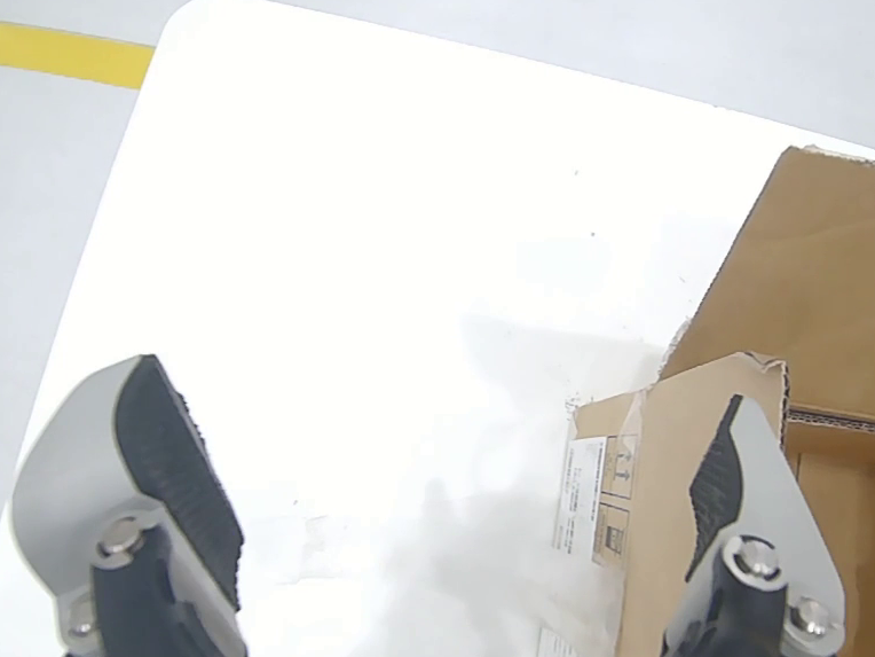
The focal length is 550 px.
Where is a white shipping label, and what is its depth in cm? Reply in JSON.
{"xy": [575, 532], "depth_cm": 37.6}
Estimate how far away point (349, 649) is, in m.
0.40
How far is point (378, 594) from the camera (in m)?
0.40
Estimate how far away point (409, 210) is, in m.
0.44
